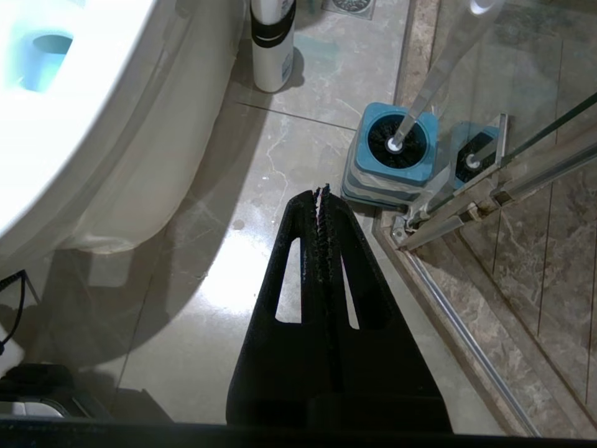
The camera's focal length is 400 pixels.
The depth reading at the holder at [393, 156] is 538mm.
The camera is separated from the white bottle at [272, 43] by 587mm.
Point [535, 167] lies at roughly 309mm from the camera.
